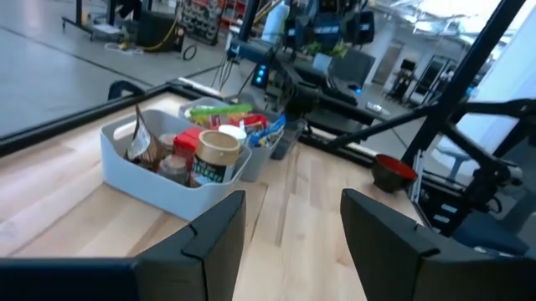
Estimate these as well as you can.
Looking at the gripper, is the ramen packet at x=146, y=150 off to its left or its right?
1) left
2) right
1

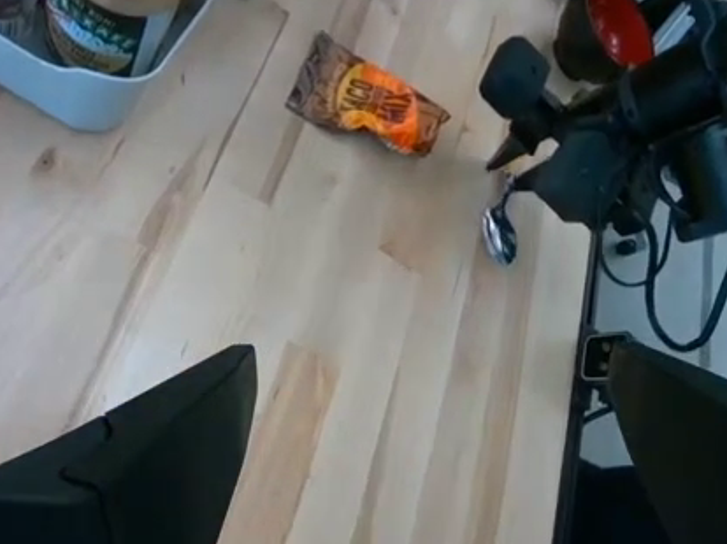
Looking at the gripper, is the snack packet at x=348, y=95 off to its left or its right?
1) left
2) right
1

